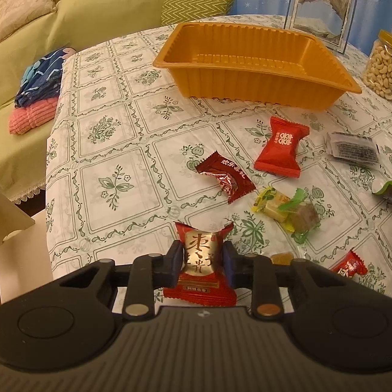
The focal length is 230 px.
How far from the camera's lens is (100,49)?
1.426 feet

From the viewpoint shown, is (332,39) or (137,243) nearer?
(137,243)

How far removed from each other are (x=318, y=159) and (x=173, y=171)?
163 mm

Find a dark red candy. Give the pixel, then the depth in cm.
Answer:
(225, 177), 20.1 cm

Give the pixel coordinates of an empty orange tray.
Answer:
[257,78]

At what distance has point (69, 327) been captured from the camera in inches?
1.87

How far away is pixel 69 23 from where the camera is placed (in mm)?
813

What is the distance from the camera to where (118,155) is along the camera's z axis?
23.9 centimetres

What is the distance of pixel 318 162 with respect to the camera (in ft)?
0.743

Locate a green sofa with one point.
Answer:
[4, 75]

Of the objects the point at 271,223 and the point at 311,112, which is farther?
the point at 311,112

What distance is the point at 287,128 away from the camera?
0.704 ft

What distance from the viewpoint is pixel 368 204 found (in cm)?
19.4

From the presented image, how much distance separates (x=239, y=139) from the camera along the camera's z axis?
0.804 feet

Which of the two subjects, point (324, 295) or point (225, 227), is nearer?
point (324, 295)

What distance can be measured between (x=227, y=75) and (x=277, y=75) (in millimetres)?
61

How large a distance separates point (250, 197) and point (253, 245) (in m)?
0.047

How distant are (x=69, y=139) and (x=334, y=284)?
0.310 m

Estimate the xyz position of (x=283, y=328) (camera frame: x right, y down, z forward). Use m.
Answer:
(0.024, 0.037, 0.051)

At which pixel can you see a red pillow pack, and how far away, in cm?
(283, 148), 20.7 cm

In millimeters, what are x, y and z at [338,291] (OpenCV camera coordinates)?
(49, 33, 62)
